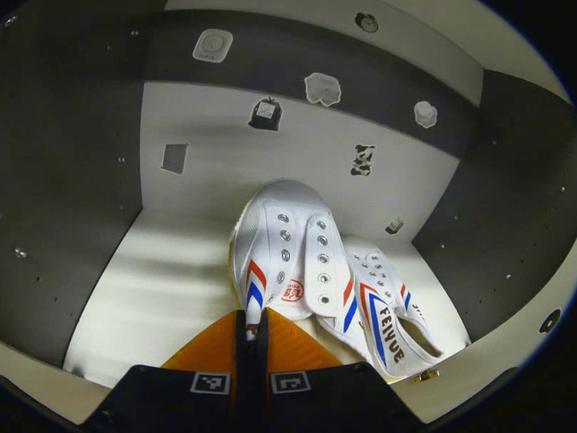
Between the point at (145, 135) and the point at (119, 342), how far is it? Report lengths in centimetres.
Just about 26.3 cm.
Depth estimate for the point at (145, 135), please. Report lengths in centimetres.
Close to 22.4 cm.
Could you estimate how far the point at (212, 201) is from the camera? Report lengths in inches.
Looks like 12.0 in.
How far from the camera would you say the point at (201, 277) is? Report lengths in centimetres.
Looks like 22.5 cm.
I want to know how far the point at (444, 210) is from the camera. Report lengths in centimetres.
Maybe 36.0 cm.
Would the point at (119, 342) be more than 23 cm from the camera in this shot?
No.
